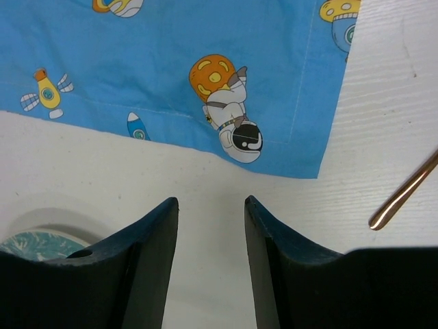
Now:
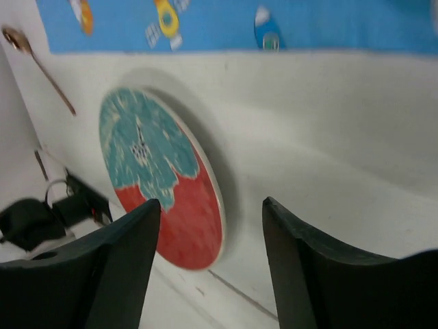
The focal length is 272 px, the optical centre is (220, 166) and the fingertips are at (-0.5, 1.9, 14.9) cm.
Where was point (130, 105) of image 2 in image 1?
[29, 244]
